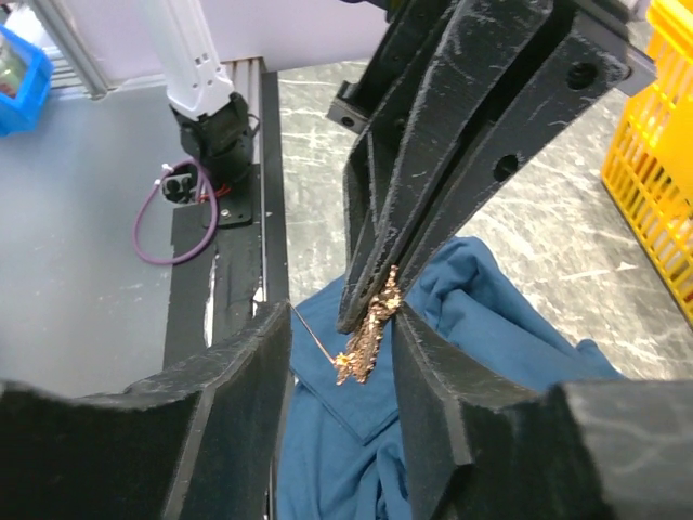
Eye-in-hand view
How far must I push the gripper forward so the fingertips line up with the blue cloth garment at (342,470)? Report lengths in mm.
23 mm
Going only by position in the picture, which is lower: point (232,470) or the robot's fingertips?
point (232,470)
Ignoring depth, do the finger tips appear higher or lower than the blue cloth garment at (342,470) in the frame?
higher
